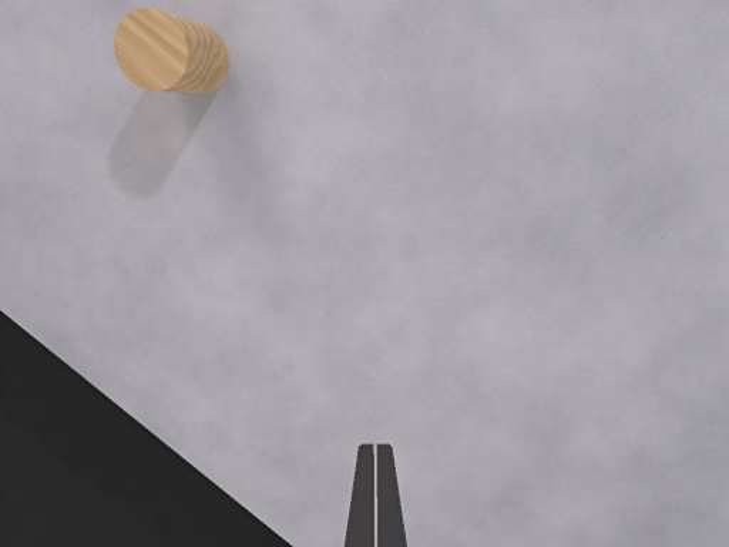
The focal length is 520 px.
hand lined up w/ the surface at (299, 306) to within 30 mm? no
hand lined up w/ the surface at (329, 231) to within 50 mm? yes
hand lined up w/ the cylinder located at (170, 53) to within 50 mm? no
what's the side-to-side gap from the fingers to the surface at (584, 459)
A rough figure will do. 12 cm to the right
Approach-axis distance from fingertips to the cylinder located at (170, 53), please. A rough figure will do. about 12 cm
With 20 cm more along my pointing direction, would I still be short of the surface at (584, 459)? no
